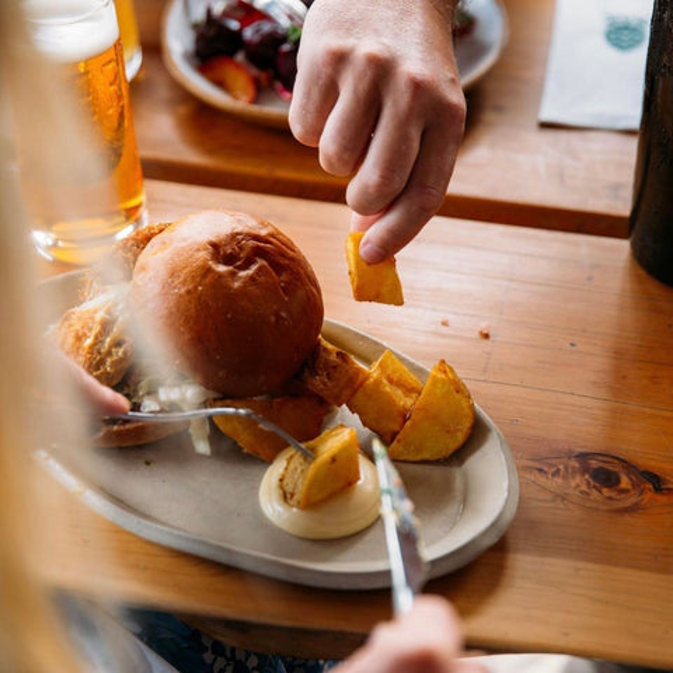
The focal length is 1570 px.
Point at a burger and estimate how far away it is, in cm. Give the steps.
Pixel: (195, 317)
Edges: (77, 362), (310, 269)
Size in the image = √((310 − 77)² + (362 − 269)²) = 251 px
True size ≈ 13.9 cm
Distance from the camera = focal length × true size / size in the image = 1570 × 13.9 / 251 = 86.9 cm
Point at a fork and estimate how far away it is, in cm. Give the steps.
Pixel: (211, 414)
Edges: (110, 417), (311, 453)
Size in the image = √((311 − 110)² + (453 − 417)²) = 204 px
True size ≈ 11.0 cm
Distance from the camera = focal length × true size / size in the image = 1570 × 11.0 / 204 = 84.7 cm
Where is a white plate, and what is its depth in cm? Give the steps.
Pixel: (236, 477)
Edges: (38, 456), (513, 515)
Size in the image = √((513 − 38)² + (515 − 456)²) = 479 px
True size ≈ 26.1 cm
Distance from the camera = focal length × true size / size in the image = 1570 × 26.1 / 479 = 85.5 cm
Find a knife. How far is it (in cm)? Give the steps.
Pixel: (398, 533)
Edges: (377, 438), (410, 609)
Size in the image = √((410 − 377)² + (609 − 438)²) = 174 px
True size ≈ 7.4 cm
Distance from the camera = focal length × true size / size in the image = 1570 × 7.4 / 174 = 66.8 cm
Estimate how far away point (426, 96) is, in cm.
87.3
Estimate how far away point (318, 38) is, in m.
0.910
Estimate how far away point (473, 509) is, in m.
0.856
